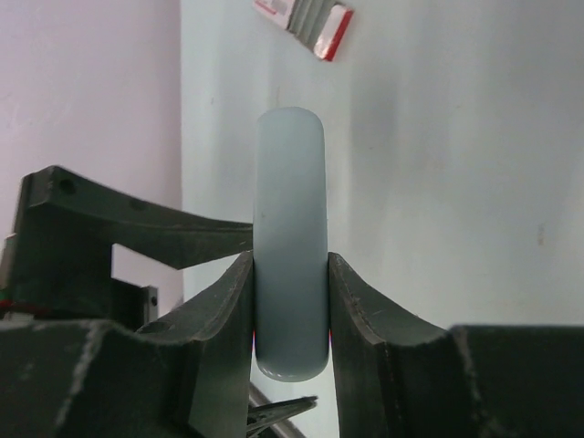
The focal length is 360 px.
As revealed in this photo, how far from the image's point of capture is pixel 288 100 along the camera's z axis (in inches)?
12.77

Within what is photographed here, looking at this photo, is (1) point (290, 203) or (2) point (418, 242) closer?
(1) point (290, 203)

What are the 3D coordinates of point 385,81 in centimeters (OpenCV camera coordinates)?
(6.0, -9.4, 23.9)

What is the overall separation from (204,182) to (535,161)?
1.302 feet

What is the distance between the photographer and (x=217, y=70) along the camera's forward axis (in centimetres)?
43.1

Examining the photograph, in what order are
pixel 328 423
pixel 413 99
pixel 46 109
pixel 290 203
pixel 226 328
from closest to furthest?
pixel 226 328, pixel 290 203, pixel 413 99, pixel 328 423, pixel 46 109

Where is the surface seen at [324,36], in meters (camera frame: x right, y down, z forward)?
(0.021, -0.139, 0.267)

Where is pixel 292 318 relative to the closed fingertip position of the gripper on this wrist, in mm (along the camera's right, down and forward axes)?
(0, 17, -24)

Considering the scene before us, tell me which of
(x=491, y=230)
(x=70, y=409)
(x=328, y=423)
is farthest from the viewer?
(x=328, y=423)

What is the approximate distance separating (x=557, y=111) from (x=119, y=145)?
529 mm

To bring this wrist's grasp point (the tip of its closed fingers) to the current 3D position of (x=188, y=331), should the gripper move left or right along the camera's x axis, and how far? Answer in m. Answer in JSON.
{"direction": "left", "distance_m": 0.020}

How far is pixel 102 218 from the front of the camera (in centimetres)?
16.6

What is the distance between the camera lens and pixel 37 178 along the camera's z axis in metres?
0.162

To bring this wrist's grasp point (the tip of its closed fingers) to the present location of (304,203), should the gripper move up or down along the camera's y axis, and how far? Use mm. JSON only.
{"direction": "up", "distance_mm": 23}

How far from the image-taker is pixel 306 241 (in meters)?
0.131

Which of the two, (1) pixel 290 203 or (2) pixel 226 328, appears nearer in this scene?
(2) pixel 226 328

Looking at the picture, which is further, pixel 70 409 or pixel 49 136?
pixel 49 136

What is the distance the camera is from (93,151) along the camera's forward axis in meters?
0.505

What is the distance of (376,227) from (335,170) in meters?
0.060

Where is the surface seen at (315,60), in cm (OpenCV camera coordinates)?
(1.6, -13.3, 29.3)

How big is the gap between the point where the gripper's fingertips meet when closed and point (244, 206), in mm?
264

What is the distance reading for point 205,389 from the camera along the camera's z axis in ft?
0.212

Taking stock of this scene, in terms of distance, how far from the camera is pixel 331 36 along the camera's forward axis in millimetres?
263

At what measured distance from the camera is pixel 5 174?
0.453 metres

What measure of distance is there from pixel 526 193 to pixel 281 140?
0.128 meters

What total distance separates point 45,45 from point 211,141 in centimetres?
24.2

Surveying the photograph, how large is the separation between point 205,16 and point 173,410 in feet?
1.621
